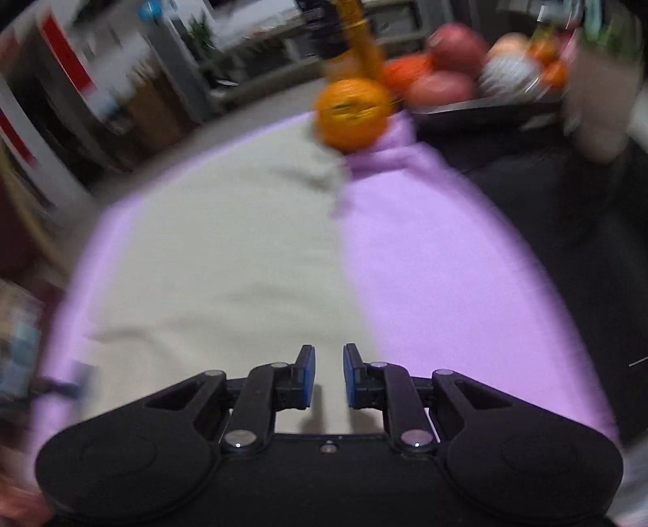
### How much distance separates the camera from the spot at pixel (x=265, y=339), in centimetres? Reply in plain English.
Around 22.7 cm.

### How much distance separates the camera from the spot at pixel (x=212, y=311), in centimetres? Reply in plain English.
Around 26.5 cm.

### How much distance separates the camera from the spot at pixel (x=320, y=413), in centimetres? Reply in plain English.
Around 18.1 cm.

